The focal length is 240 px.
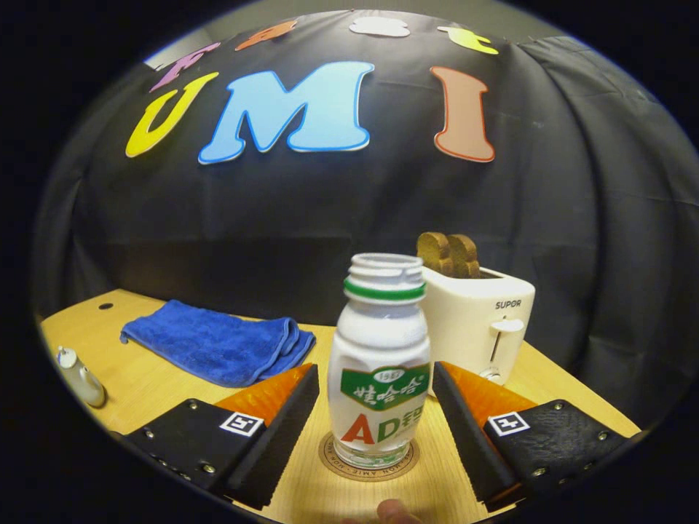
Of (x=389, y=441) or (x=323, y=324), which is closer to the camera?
(x=389, y=441)

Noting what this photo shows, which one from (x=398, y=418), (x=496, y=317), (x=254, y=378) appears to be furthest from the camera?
(x=254, y=378)

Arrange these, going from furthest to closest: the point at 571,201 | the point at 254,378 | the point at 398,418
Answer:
the point at 571,201 > the point at 254,378 > the point at 398,418

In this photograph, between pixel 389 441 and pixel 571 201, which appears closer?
pixel 389 441

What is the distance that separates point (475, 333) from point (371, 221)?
272 mm

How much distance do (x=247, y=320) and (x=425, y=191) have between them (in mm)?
444

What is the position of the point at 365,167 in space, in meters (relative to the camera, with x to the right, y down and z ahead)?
(0.024, -0.186, 0.372)

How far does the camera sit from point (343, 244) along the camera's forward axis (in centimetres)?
40.2

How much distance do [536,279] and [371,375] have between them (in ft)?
1.631

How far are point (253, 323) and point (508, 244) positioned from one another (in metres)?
0.529

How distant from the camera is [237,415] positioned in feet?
0.223

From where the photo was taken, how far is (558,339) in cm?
37.6

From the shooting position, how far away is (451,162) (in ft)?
1.236

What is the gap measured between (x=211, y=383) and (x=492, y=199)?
598mm

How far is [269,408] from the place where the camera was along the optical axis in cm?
8.4

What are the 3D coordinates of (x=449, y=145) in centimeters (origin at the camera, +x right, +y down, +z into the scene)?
(18.6, -26.0, 36.9)

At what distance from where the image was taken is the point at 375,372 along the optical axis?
9.4 cm

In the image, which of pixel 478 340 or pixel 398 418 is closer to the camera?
pixel 398 418

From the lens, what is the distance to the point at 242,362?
0.272 meters

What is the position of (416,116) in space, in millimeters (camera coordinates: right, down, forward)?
(117, -322, 354)

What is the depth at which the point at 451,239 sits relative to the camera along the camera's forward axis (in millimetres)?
280

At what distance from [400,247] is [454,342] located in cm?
24.1

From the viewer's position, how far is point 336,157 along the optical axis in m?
0.367
